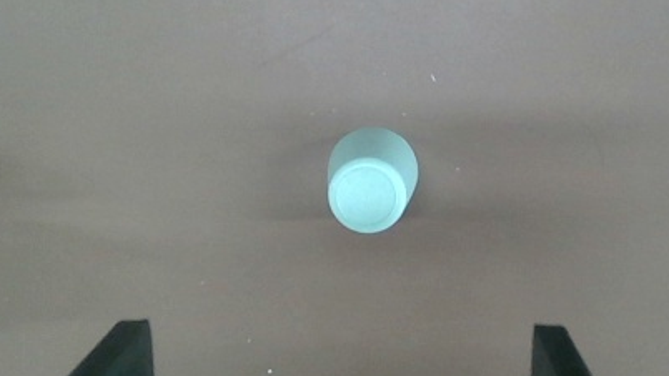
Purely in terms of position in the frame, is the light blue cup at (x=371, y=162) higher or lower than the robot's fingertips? In the frame, the light blue cup at (x=371, y=162) appears higher than the robot's fingertips.
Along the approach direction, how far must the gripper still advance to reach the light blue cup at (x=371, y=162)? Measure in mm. Around 298 mm forward.
